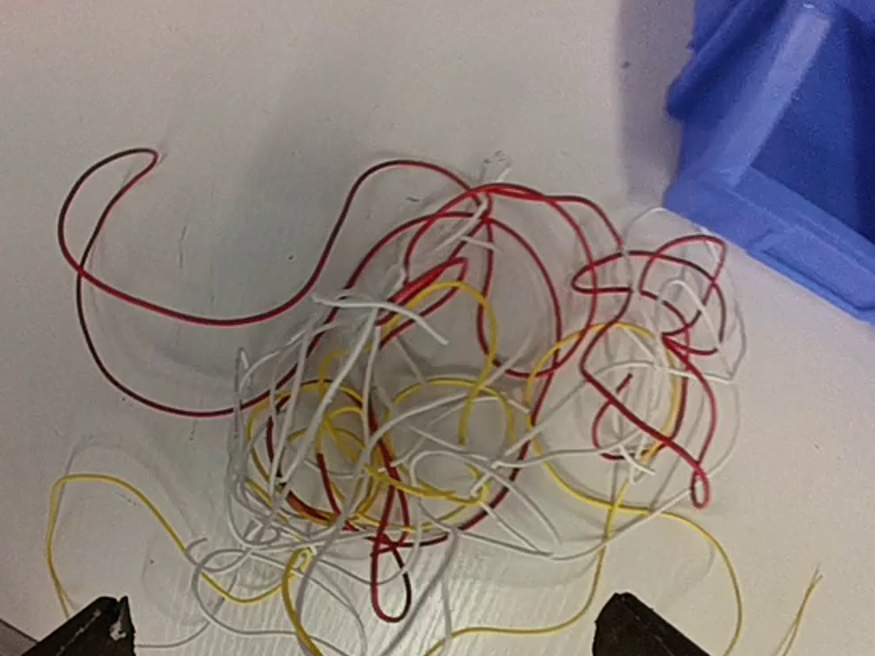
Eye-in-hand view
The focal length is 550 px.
[INFO] planar TCP move to the blue bin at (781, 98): Right 126 millimetres, up 108 millimetres.
[INFO] the blue bin axial distance ahead of gripper: 79 millimetres.
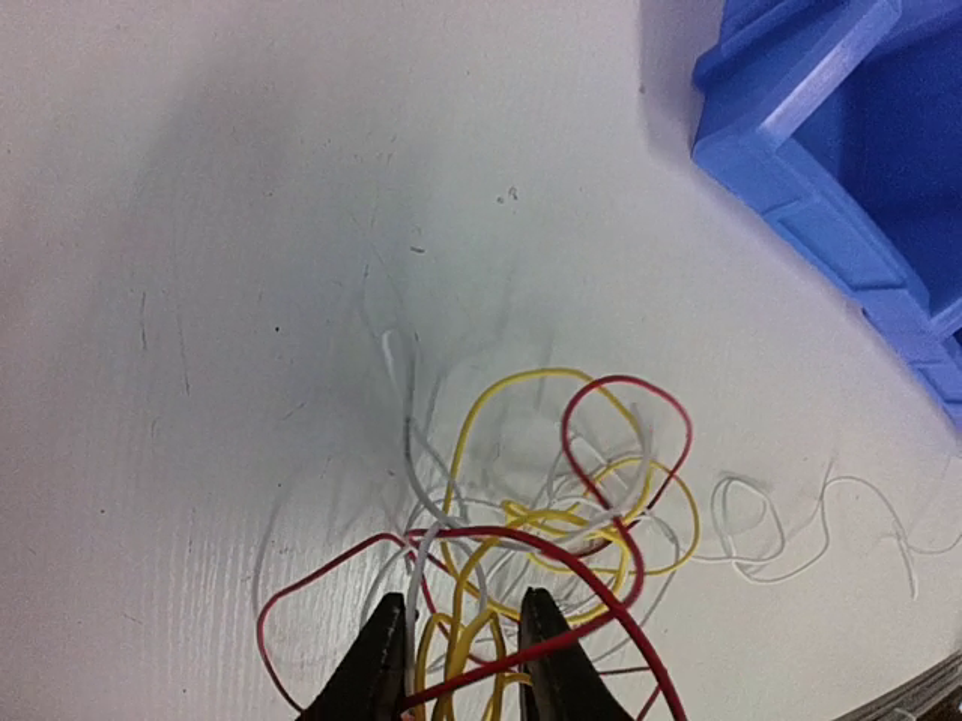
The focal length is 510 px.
[INFO] planar TCP move to the blue bin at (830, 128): Right 213 millimetres, up 109 millimetres.
[INFO] the blue bin axial distance ahead of gripper: 201 millimetres.
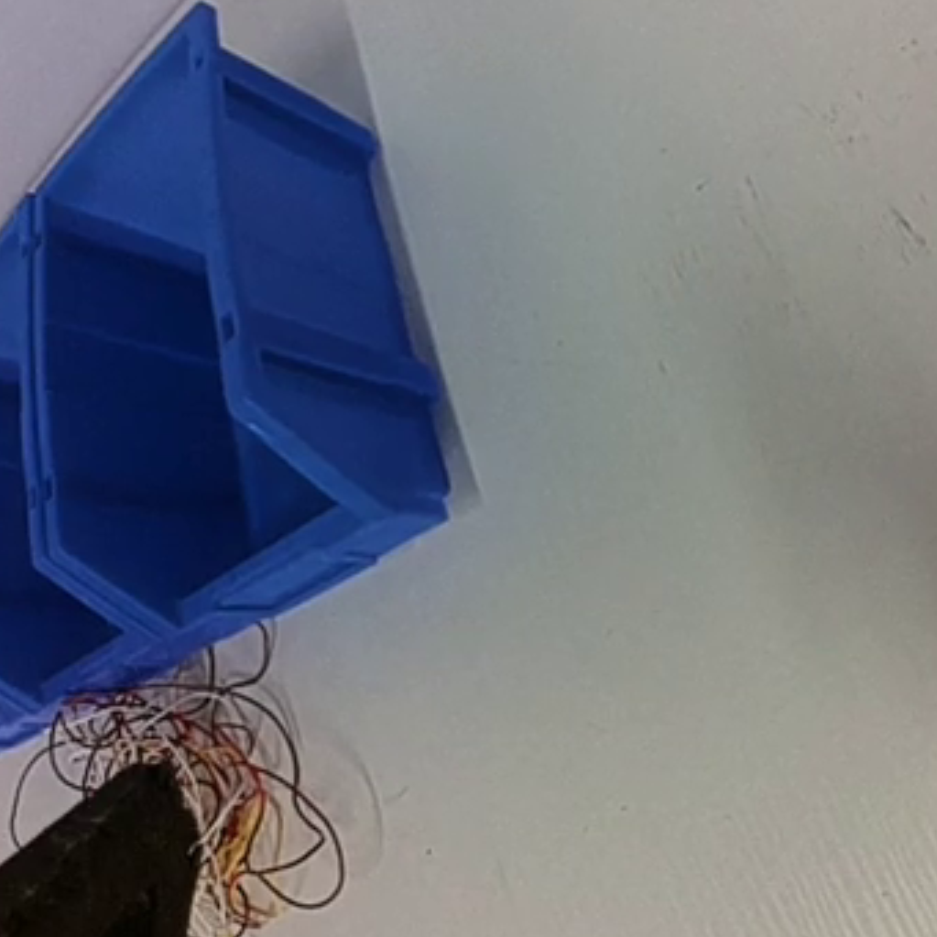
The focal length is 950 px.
[INFO] the blue bin at (248, 248) axial distance ahead of gripper: 257 millimetres.
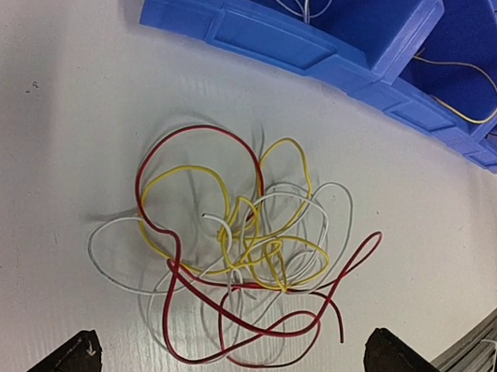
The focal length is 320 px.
[INFO] the blue bin at (383, 13) axial distance ahead of gripper: 142 millimetres.
